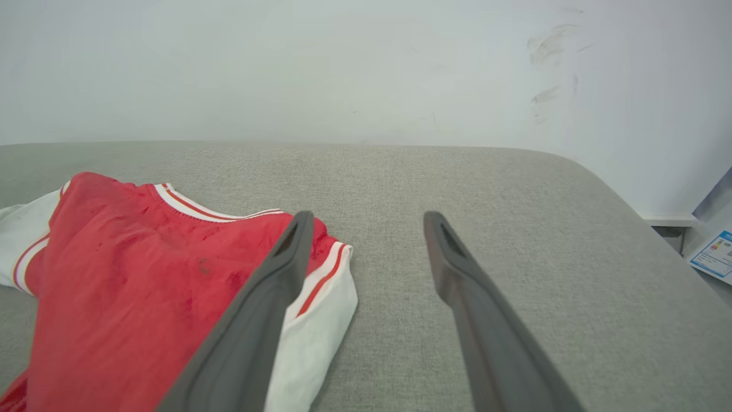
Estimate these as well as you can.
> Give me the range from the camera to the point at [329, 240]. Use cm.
Roughly 22.5cm.
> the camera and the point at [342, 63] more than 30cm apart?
Yes.
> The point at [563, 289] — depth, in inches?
Roughly 8.3in.
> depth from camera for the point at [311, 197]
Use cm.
Roughly 29.2cm.
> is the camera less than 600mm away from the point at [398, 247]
Yes.
